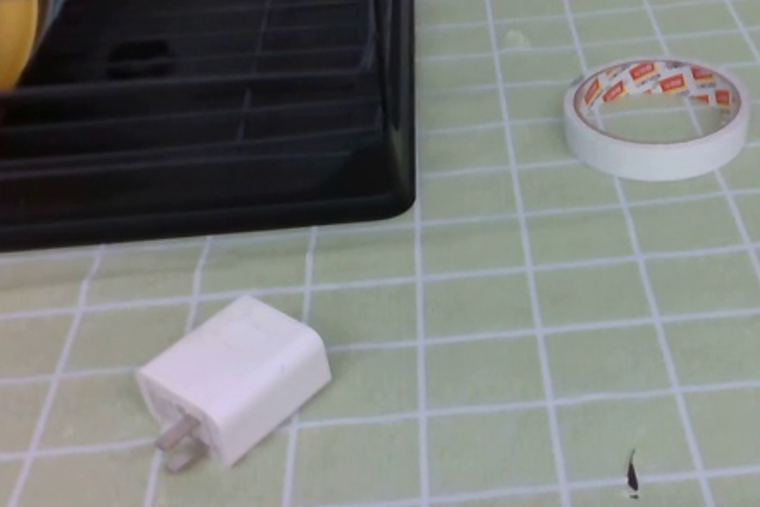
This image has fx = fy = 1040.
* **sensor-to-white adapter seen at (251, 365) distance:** 37.8 cm
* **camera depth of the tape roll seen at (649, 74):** 55.6 cm
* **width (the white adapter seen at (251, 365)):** 6.3 cm
